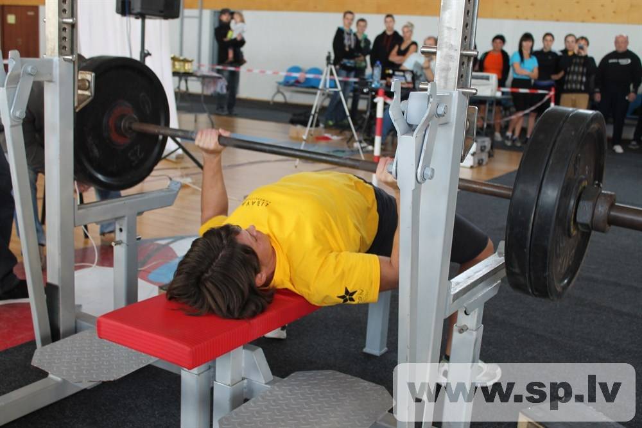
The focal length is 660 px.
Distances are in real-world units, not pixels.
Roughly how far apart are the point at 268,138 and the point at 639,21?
5.82 metres

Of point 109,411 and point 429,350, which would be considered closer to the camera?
point 429,350

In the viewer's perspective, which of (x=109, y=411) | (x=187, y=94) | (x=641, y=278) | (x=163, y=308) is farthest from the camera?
(x=187, y=94)

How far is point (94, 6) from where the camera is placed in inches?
216

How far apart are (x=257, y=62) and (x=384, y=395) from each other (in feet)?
39.4

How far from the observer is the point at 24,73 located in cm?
195

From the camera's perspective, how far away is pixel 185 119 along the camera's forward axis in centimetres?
937

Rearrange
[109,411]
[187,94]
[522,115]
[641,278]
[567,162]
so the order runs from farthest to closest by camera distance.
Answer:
[187,94], [522,115], [641,278], [109,411], [567,162]

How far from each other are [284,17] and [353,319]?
10689 millimetres

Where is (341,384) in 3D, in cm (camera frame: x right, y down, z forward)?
(6, 50, 195)

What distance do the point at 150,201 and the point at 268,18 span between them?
11.1m

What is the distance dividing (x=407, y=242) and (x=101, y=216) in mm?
1343

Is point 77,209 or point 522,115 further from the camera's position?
point 522,115

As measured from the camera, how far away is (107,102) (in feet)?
8.18

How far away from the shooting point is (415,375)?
61.3 inches

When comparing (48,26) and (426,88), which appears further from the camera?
(48,26)

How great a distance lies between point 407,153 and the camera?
1360mm

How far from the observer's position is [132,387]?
230cm

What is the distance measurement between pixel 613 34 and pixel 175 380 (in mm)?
9394

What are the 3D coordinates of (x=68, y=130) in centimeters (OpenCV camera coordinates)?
(-82, -27, 215)

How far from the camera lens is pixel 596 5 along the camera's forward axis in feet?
10.4

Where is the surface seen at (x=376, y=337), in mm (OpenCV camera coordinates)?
(220, 487, 2629)

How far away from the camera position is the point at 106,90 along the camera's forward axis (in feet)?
8.14
